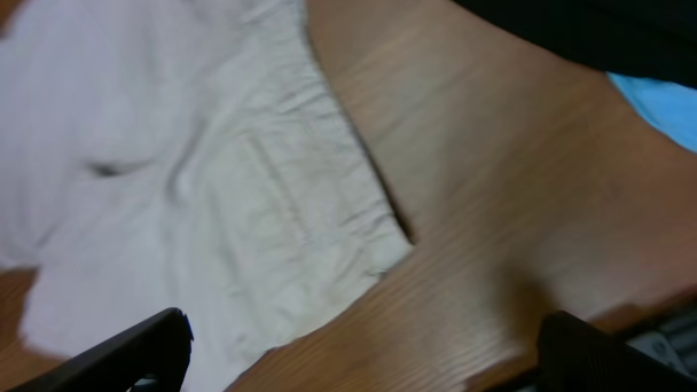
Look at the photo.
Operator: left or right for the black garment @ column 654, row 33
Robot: right
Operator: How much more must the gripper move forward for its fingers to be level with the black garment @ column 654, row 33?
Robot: 0.264 m
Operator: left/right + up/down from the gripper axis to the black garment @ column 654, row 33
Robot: 0.240 m right / 0.065 m up
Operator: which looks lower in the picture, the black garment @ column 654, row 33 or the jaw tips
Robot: the jaw tips
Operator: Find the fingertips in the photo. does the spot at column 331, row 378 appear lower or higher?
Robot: lower
